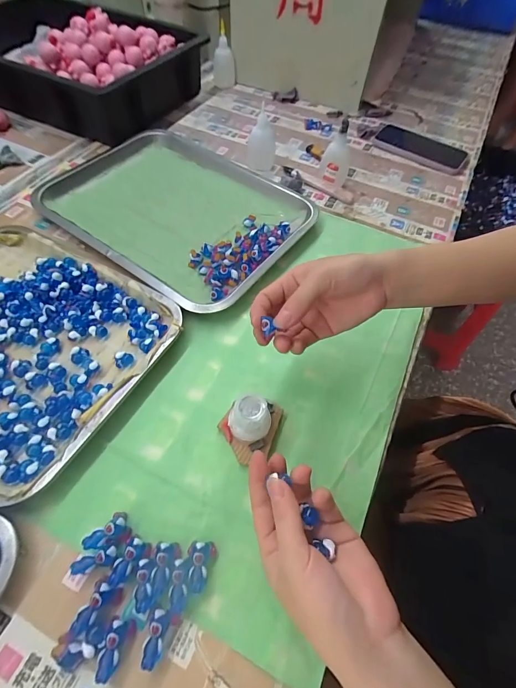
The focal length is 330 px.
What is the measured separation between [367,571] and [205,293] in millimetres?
315

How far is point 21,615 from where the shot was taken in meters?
0.242

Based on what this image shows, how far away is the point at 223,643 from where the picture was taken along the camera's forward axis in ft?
0.782

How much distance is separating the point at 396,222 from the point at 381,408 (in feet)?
1.020

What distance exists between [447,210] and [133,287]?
1.596 feet

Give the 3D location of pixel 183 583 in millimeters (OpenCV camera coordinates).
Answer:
(-54, 175, 245)

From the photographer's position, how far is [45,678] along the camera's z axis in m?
0.224

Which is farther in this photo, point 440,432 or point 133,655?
point 440,432

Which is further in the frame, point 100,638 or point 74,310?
point 74,310

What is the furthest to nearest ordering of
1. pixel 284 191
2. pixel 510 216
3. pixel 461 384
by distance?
pixel 461 384, pixel 510 216, pixel 284 191

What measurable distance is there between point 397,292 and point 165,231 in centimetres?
33.7

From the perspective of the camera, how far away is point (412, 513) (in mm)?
337

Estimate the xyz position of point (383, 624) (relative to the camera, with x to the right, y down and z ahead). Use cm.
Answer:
(7.0, 15.7, 18.8)

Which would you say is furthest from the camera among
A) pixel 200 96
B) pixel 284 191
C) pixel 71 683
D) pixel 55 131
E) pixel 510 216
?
pixel 510 216

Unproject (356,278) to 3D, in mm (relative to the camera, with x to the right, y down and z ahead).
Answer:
(81, -54, 277)

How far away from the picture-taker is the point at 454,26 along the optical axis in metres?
1.004

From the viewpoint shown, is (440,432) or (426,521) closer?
(426,521)

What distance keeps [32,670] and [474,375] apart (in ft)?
4.482

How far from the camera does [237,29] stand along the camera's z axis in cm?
81.7

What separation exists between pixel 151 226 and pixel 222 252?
0.398 ft

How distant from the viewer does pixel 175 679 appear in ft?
0.741

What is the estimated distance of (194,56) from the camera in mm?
637

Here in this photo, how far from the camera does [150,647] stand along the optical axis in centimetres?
22.3
